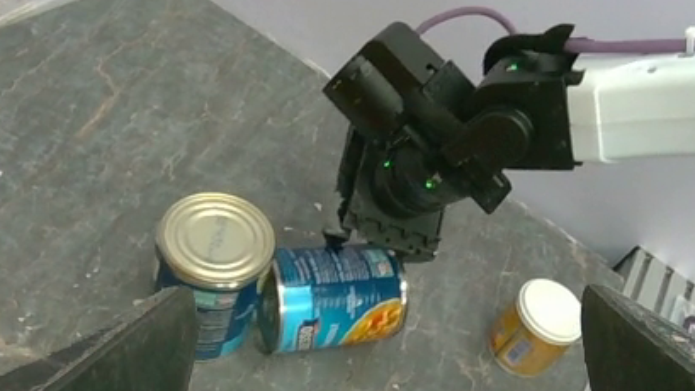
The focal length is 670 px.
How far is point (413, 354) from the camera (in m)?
0.603
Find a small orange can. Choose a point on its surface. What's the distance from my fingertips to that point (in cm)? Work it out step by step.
Where the fingertips would meet: at (385, 300), depth ≈ 14.9 cm
Small orange can: at (539, 327), depth ≈ 57.7 cm
Forward = object depth - fingertip depth = 57.7 - 14.9 = 42.8 cm
Right of the fingertips ≈ 12.7 cm
Down from the fingertips ≈ 7.9 cm
Distance = √(forward² + right² + down²) = √(42.8² + 12.7² + 7.9²) = 45.3 cm
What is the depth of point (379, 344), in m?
0.597
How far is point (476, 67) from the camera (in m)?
0.782
